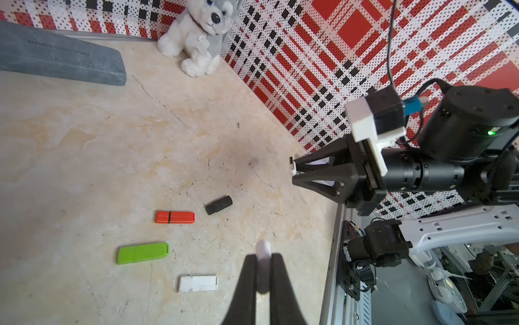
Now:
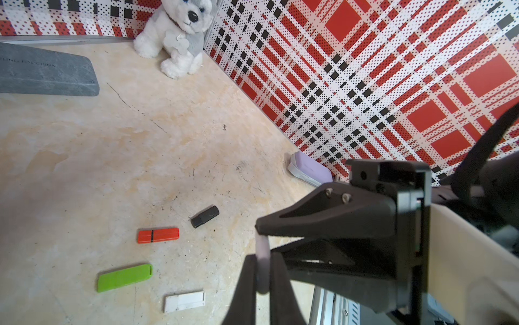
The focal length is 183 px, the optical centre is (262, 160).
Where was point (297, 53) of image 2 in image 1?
[309, 59]
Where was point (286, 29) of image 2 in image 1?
[299, 37]
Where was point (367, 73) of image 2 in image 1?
[377, 78]
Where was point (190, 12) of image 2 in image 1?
[213, 14]
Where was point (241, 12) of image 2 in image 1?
[256, 20]
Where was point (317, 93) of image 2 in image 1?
[328, 98]
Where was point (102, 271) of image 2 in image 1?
[122, 245]
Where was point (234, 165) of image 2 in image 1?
[247, 160]
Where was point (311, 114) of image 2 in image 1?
[321, 118]
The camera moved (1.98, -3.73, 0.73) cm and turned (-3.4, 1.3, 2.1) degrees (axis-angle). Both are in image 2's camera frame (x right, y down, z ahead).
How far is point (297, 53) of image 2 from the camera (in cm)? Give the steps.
In image 1: (309, 59)
Lens distortion: small, but non-square pixels can throw off triangulation
Depth ≈ 60.6 cm
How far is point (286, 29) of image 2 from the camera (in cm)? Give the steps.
In image 1: (299, 37)
Lens distortion: small, but non-square pixels can throw off triangulation
Depth ≈ 58.6 cm
